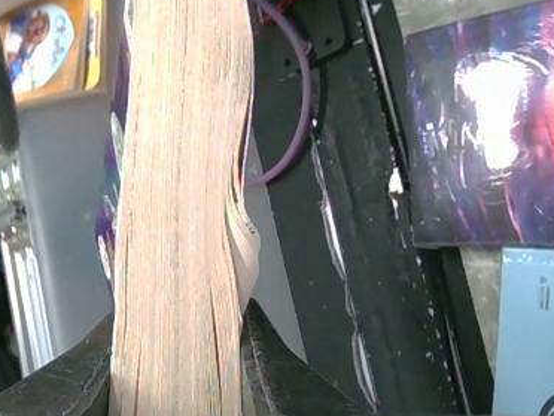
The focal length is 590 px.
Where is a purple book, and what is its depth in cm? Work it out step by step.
Position in the image: (542, 131)
Edge pixels: (540, 3), (544, 244)
Apparent size = √((544 − 540)² + (244 − 3)²) = 241 px
Actual size ≈ 14.9 cm
Distance from the camera = focal length × actual size / apparent size = 590 × 14.9 / 241 = 36.5 cm
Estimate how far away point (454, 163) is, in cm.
39.8
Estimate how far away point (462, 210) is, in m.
0.397
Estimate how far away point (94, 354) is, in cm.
10.2
